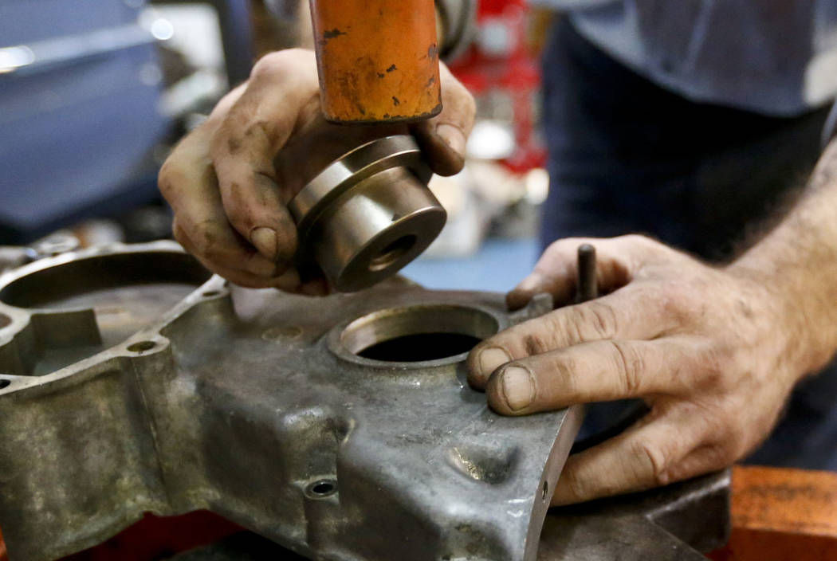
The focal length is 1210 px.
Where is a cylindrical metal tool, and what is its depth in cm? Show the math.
Pixel: (368, 213)
Edges: (320, 267), (420, 151)
Size in the image = √((420 − 320)² + (267 − 151)²) = 153 px
Actual size ≈ 5.9 cm
Distance = focal length × actual size ÷ size in the image = 1210 × 5.9 ÷ 153 = 46.7 cm
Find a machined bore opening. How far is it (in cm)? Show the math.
Pixel: (418, 332)
Edges: (340, 341), (498, 326)
Size in the image = √((498 − 340)² + (341 − 326)²) = 159 px
Actual size ≈ 6.8 cm
Distance = focal length × actual size ÷ size in the image = 1210 × 6.8 ÷ 159 = 51.7 cm
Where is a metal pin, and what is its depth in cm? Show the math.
Pixel: (586, 274)
Edges: (585, 301), (587, 244)
Size in the image = √((587 − 585)² + (301 − 244)²) = 57 px
Actual size ≈ 2.5 cm
Distance = focal length × actual size ÷ size in the image = 1210 × 2.5 ÷ 57 = 53.1 cm
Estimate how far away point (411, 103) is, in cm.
41.2
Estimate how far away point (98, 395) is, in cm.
46.3
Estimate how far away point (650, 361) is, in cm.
46.5
